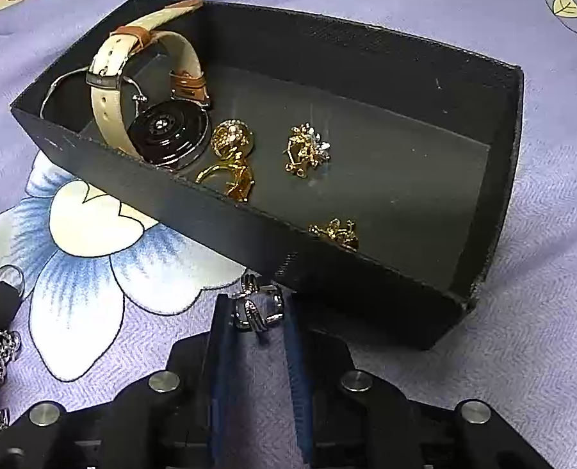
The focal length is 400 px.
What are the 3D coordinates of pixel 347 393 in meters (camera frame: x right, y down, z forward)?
(0.013, 0.035, 0.080)

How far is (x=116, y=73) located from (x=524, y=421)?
17.9 cm

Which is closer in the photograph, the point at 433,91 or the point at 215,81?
the point at 433,91

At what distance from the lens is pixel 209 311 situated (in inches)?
5.07

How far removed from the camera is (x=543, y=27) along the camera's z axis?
20.1 cm

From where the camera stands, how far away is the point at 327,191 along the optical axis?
0.149 m

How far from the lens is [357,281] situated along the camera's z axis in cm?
9.8

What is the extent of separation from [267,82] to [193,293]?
10.9cm

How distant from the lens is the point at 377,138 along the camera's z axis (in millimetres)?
159

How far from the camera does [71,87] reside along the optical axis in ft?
0.550

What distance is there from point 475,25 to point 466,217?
147 mm

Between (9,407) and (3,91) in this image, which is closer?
(9,407)

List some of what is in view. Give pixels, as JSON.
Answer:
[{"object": "chunkier ring", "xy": [257, 308]}]

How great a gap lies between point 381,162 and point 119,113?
0.103 meters

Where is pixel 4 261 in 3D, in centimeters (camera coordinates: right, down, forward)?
(-12.9, 1.5, 14.6)

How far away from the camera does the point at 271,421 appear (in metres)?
0.109

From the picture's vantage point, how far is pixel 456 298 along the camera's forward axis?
80 millimetres

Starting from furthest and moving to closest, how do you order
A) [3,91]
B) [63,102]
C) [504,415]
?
[3,91] > [63,102] > [504,415]
